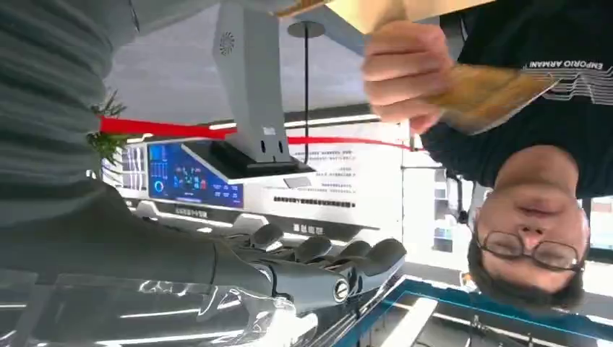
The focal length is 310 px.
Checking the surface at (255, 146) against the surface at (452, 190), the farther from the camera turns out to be the surface at (452, 190).
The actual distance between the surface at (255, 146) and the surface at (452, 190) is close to 1.40m.
